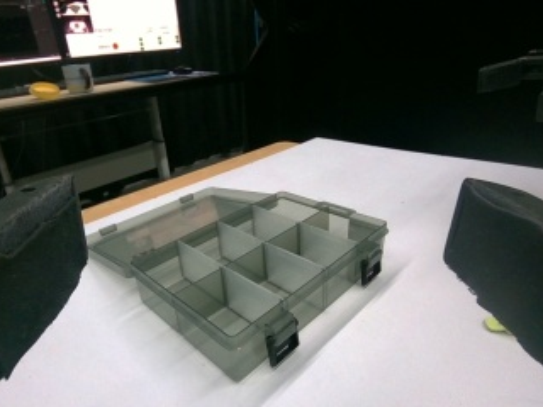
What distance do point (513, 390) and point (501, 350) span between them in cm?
3.3

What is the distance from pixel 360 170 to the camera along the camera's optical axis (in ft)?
1.99

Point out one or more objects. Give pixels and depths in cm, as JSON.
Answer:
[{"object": "lit monitor", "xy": [116, 26], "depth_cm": 167.9}]

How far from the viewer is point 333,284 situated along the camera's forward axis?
29.8 centimetres

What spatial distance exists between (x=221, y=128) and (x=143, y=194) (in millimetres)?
2687

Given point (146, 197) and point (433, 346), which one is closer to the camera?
point (433, 346)

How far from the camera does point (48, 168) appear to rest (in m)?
1.95

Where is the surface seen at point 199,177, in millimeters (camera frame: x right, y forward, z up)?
(-133, 668, 48)

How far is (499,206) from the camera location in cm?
8.0

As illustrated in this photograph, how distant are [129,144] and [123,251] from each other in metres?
2.17

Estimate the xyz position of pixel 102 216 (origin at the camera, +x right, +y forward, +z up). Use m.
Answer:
(-0.239, 0.502, -0.018)

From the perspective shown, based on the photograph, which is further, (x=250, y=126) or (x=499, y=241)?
(x=250, y=126)

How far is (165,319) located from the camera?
0.943 feet

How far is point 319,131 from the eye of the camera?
1.58m

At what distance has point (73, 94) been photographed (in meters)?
1.23

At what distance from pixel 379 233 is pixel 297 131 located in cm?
145.1

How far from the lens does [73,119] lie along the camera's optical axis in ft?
6.61

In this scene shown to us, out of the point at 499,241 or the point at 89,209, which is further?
the point at 89,209
